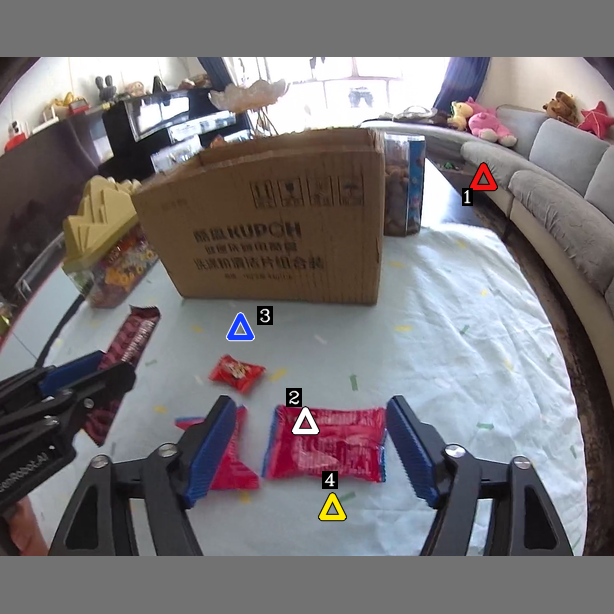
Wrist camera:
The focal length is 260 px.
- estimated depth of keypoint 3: 0.25 meters
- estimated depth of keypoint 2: 0.16 meters
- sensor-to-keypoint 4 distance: 0.12 meters
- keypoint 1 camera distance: 1.06 meters
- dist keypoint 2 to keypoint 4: 0.06 meters
